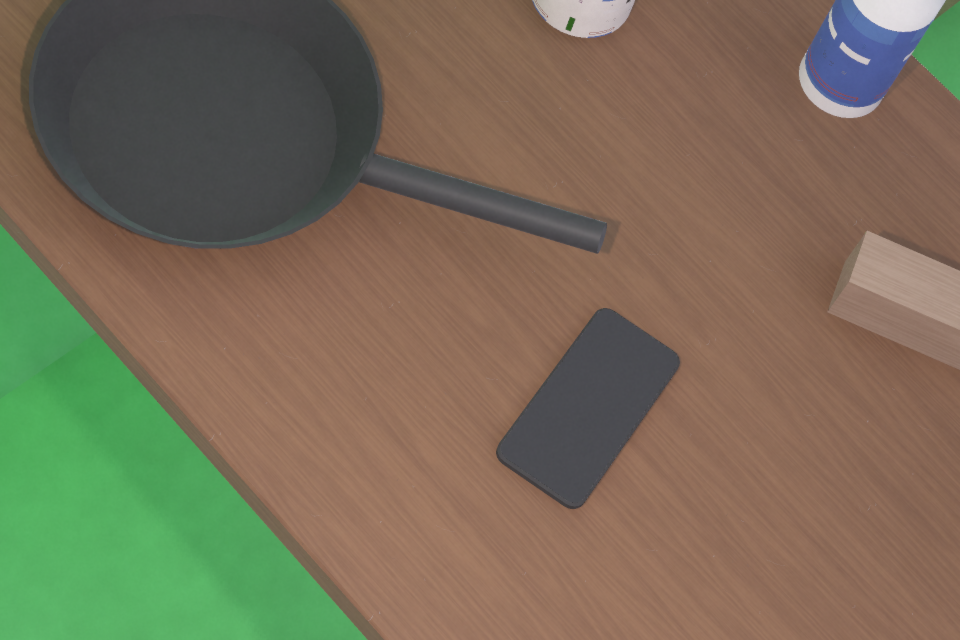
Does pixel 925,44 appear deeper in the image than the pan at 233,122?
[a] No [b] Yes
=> [b] Yes
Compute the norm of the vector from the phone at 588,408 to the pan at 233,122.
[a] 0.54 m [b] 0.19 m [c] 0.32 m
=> [c] 0.32 m
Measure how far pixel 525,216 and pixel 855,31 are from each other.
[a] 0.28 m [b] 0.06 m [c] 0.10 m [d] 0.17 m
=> [a] 0.28 m
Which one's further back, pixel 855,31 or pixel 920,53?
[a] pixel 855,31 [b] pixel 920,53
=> [b] pixel 920,53
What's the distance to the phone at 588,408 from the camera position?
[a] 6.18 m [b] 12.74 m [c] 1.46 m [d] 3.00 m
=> [c] 1.46 m
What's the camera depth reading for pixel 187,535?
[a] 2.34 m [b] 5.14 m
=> [a] 2.34 m
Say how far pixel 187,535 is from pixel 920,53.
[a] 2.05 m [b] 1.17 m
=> [b] 1.17 m
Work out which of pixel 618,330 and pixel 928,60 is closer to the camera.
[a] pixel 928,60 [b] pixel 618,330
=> [b] pixel 618,330
